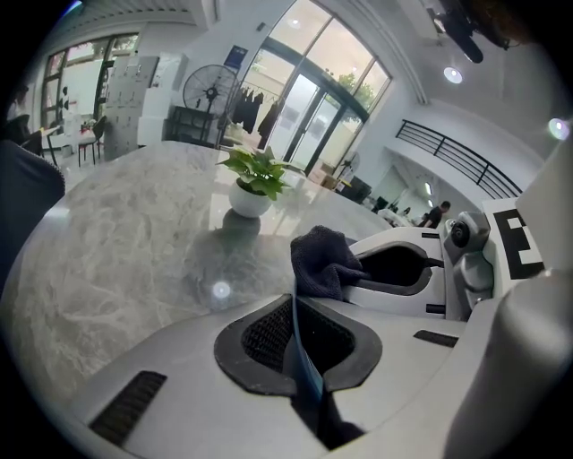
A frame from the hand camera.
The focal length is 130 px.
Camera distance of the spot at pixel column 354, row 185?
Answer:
Close to 3896 mm.
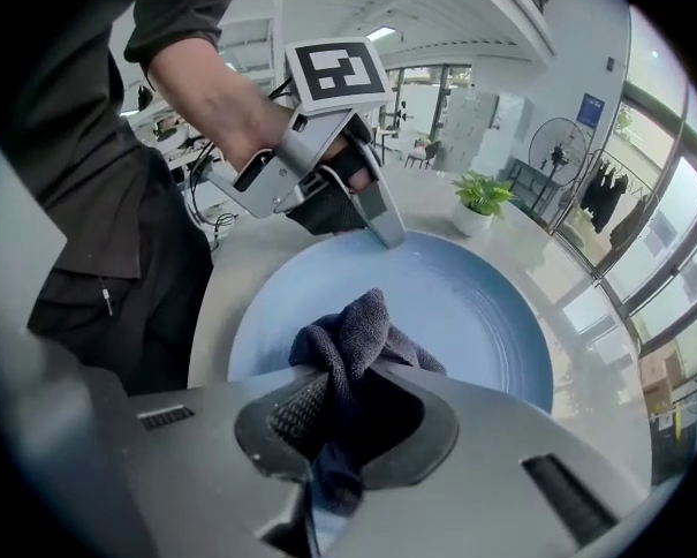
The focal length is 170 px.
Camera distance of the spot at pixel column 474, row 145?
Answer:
Close to 1947 mm.
